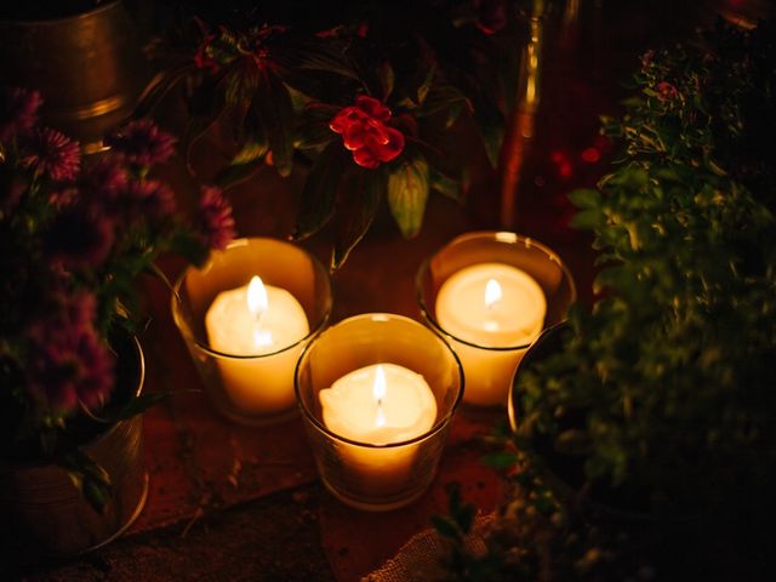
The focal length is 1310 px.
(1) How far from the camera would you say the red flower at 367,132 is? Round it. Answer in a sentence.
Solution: The red flower at 367,132 appears at a camera distance of 56 centimeters.
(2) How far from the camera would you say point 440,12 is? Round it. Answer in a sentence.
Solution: Point 440,12 appears at a camera distance of 57 centimeters.
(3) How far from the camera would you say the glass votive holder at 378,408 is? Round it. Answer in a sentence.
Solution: The glass votive holder at 378,408 appears at a camera distance of 59 centimeters.
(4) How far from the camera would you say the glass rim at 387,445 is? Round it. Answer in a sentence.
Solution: The glass rim at 387,445 appears at a camera distance of 55 centimeters.
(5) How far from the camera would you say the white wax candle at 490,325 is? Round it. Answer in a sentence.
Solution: The white wax candle at 490,325 appears at a camera distance of 64 centimeters.
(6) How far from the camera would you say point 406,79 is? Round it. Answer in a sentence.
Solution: Point 406,79 appears at a camera distance of 57 centimeters.
